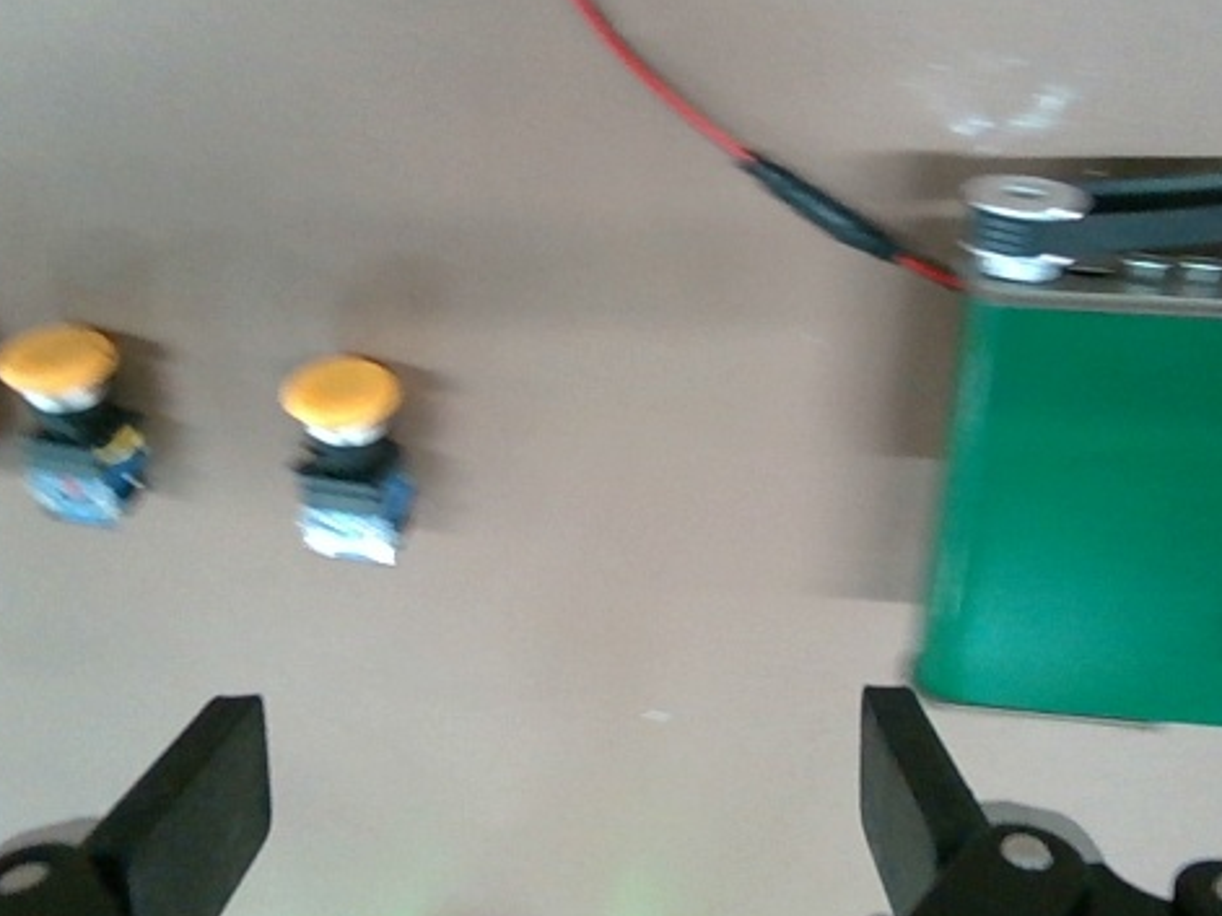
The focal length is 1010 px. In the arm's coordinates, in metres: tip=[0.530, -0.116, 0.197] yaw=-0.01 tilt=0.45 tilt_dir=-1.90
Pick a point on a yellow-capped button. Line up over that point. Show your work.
Yellow-capped button: pixel (341, 452)
Where the gripper would land: (693, 219)
Error right in the image ≈ -0.128 m
Error up in the image ≈ -0.087 m
Image right, in the arm's axes = (cos(yaw), sin(yaw)) = (cos(-0.01), sin(-0.01)) = (1.000, -0.010)
Image up, in the arm's axes = (-sin(yaw), cos(yaw)) = (0.010, 1.000)
Move = error right × image right + error up × image up = -0.128 × (1.000, -0.010) + (-0.087) × (0.010, 1.000) = (-0.129, -0.086) m
New position = tip + move = (0.530, -0.116) + (-0.129, -0.086) = (0.401, -0.202) m
Length of the move = √((-0.129)² + (-0.086)²) = 0.155 m
Lined up before the move (within 0.02 m)? 0.155 ≥ 0.02, so no
